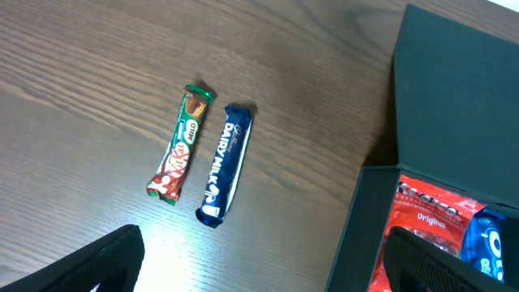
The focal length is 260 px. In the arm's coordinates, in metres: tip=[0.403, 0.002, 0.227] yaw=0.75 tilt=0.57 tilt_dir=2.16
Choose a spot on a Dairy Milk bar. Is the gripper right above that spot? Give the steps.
Dairy Milk bar: pixel (225, 175)
Going straight down, the gripper lands at: (240, 192)
Offset right in the picture ≈ -0.020 m
Offset up in the picture ≈ 0.021 m
Picture right, in the arm's axes = (cos(yaw), sin(yaw)) = (cos(0.75), sin(0.75)) = (0.732, 0.682)
Picture up, in the arm's axes = (-sin(yaw), cos(yaw)) = (-0.682, 0.732)
Move = offset right × picture right + offset up × picture up = -0.020 × (0.732, 0.682) + 0.021 × (-0.682, 0.732) = (-0.029, 0.002) m
Goal = tip + move = (0.403, 0.002) + (-0.029, 0.002) = (0.374, 0.004) m
Length of the move = √((-0.029)² + 0.002²) = 0.029 m
Lined up (within 0.02 m)? 0.029 ≥ 0.02, so no
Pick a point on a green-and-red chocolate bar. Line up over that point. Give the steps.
Green-and-red chocolate bar: pixel (182, 145)
Going straight down, the gripper lands at: (240, 192)
Offset right in the picture ≈ -0.068 m
Offset up in the picture ≈ 0.054 m
Picture right, in the arm's axes = (cos(yaw), sin(yaw)) = (cos(0.75), sin(0.75)) = (0.732, 0.682)
Picture up, in the arm's axes = (-sin(yaw), cos(yaw)) = (-0.682, 0.732)
Move = offset right × picture right + offset up × picture up = -0.068 × (0.732, 0.682) + 0.054 × (-0.682, 0.732) = (-0.087, -0.007) m
Goal = tip + move = (0.403, 0.002) + (-0.087, -0.007) = (0.316, -0.005) m
Length of the move = √((-0.087)² + (-0.007)²) = 0.087 m
Lined up already (within 0.02 m)? 0.087 ≥ 0.02, so no
